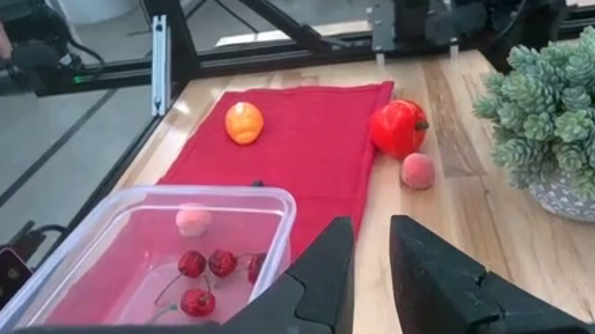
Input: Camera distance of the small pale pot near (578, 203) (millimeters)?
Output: Roughly 313mm
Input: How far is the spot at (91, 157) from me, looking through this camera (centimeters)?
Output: Roughly 227.6cm
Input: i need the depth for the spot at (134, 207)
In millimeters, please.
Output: Roughly 380mm
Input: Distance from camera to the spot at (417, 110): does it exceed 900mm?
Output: Nope
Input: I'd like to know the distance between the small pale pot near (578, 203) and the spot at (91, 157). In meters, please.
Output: Roughly 2.323m
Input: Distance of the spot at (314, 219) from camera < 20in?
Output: Yep
